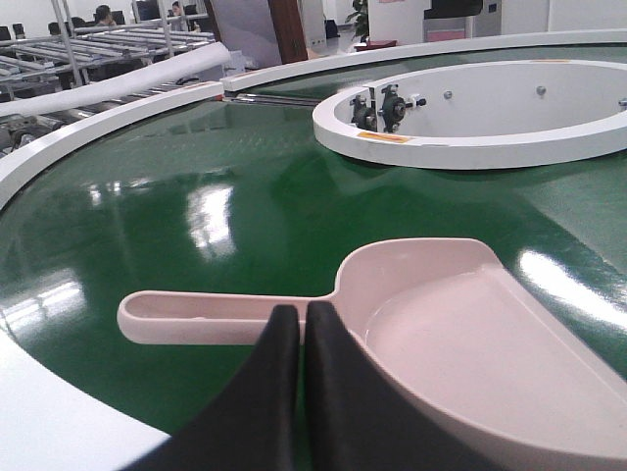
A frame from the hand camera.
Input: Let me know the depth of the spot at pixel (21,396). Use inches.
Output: The camera is 11.3 in from the spot at pixel (21,396).
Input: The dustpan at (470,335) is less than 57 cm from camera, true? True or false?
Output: True
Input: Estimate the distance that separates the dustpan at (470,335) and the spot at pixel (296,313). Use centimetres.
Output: That's roughly 27.8 cm.
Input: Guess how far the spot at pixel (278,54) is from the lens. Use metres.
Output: It's about 2.009 m away.
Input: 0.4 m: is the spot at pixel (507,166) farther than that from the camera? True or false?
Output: True
